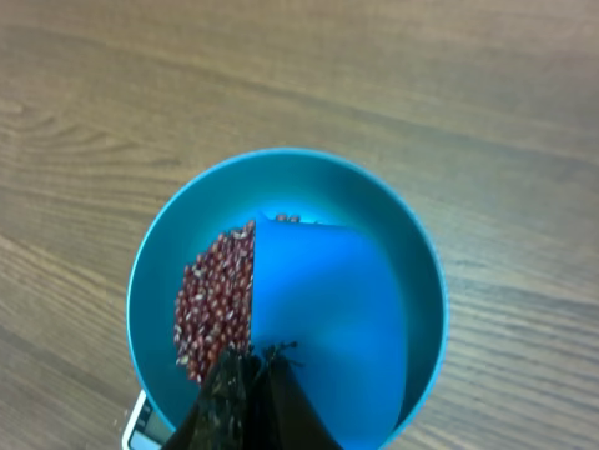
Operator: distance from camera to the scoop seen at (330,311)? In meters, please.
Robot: 0.109
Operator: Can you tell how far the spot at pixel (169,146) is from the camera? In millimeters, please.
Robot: 349
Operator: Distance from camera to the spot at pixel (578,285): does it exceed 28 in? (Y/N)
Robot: N.
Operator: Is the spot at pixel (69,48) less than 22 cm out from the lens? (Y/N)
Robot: N.
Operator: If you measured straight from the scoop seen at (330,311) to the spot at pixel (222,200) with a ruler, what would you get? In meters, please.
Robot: 0.159
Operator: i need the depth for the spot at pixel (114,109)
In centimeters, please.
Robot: 36.4
